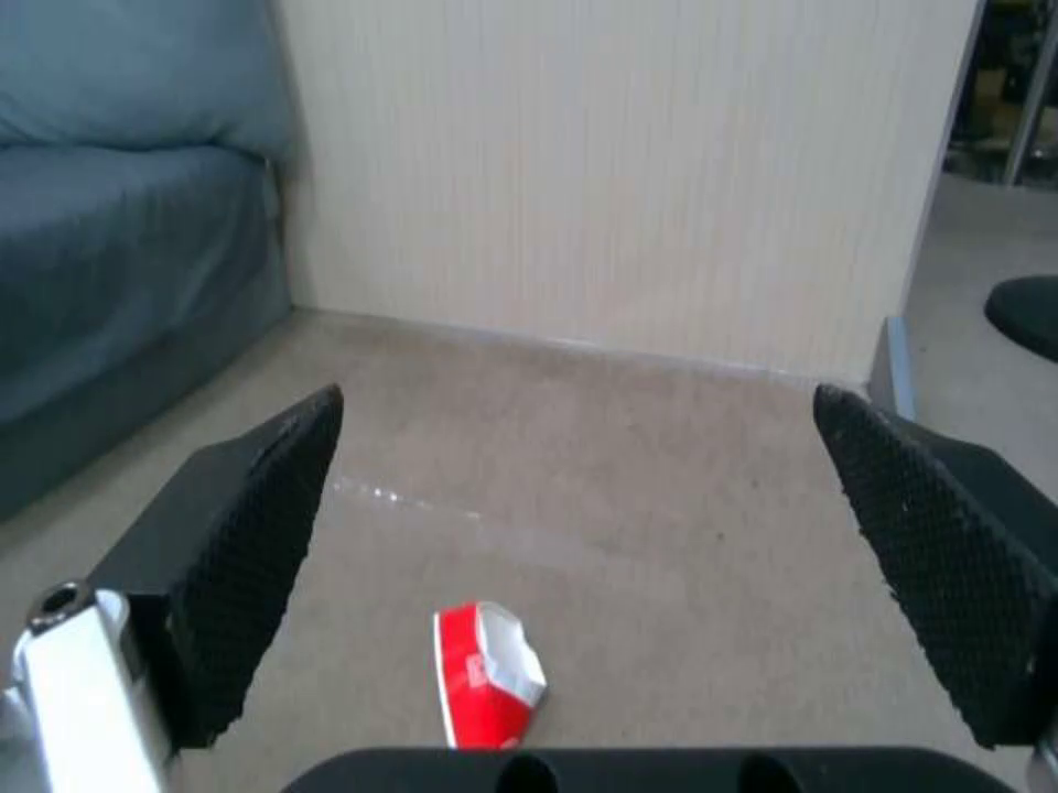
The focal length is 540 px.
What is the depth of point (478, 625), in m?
0.58
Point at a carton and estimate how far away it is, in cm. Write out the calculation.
Location: (486, 672)
Endpoints: (438, 681), (542, 669)
Size in pixels = √((542 - 438)² + (681 - 669)²) = 105 px
Actual size ≈ 10.8 cm
Distance from the camera = focal length × actual size / size in pixels = 540 × 10.8 / 105 = 55.5 cm
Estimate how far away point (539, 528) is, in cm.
73.6
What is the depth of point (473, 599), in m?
0.65
